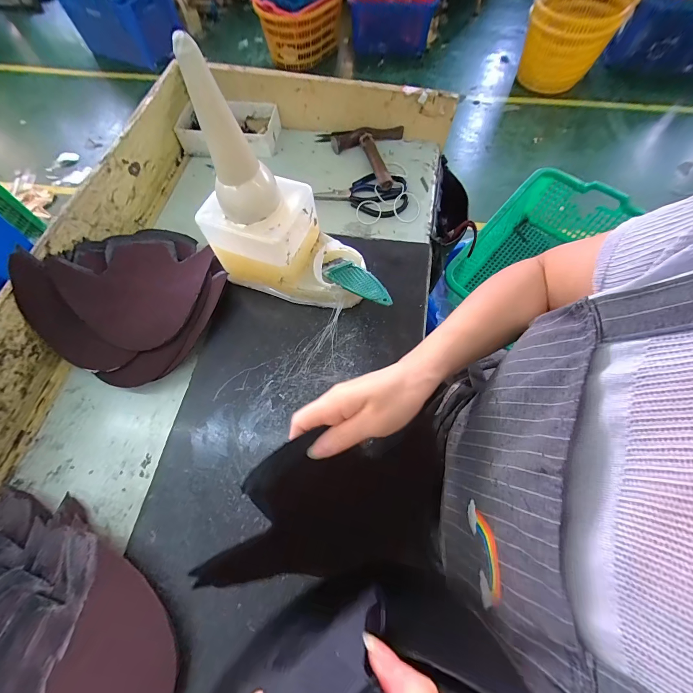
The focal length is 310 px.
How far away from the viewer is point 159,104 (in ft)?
1.710

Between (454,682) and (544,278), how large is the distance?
1.010 ft

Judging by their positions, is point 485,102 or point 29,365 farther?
point 485,102

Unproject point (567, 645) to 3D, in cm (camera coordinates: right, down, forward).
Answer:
(11.4, 15.5, 16.1)

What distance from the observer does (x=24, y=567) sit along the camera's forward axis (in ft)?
1.124

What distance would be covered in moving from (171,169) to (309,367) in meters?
0.517

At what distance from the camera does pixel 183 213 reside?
0.544 meters

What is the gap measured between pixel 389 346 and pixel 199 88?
0.332 m

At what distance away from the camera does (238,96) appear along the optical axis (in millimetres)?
630

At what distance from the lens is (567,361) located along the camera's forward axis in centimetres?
20.8

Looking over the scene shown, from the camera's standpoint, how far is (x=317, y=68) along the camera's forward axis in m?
2.149

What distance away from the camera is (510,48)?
199.5 cm

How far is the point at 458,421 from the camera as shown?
33.7 centimetres

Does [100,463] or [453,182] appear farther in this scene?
[453,182]

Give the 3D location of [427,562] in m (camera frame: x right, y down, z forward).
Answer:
(0.090, 0.243, 0.349)

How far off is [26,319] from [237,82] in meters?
0.552

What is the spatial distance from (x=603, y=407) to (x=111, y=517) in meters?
0.509

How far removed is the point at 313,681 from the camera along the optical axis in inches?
5.58

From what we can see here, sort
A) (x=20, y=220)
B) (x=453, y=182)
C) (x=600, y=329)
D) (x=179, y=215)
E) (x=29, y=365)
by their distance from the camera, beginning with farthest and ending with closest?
(x=20, y=220), (x=453, y=182), (x=179, y=215), (x=29, y=365), (x=600, y=329)

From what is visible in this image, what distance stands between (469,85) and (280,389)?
218.4 cm

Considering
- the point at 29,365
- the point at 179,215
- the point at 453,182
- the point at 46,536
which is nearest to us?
the point at 46,536

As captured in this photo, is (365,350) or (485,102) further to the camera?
(485,102)

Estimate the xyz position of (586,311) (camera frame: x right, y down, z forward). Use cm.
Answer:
(15.6, -2.3, 20.3)
